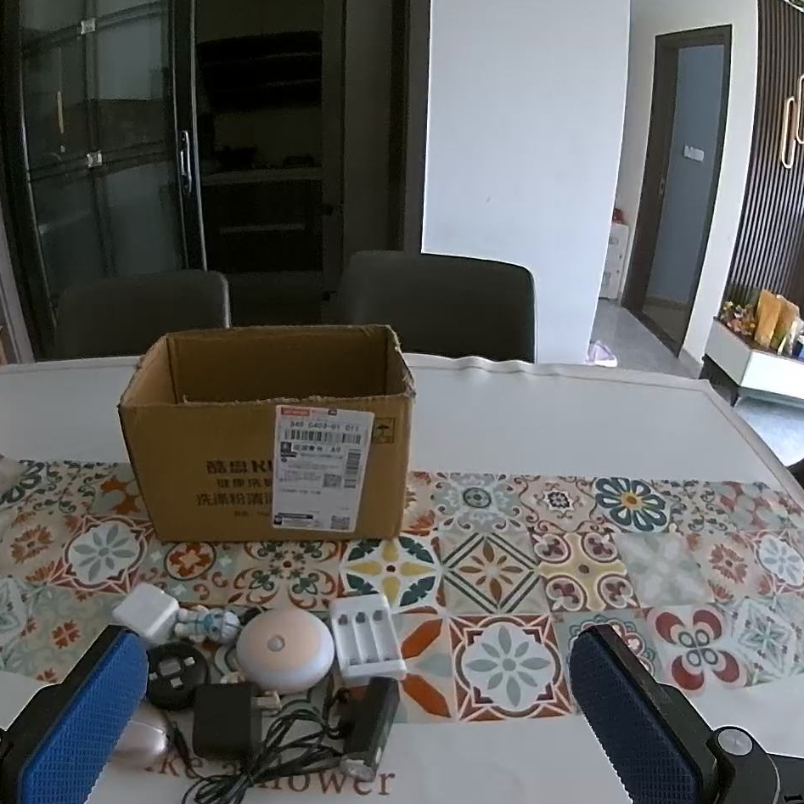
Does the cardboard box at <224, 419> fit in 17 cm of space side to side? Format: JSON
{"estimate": false}
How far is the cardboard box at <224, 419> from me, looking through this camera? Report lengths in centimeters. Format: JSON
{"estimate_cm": 38.9}
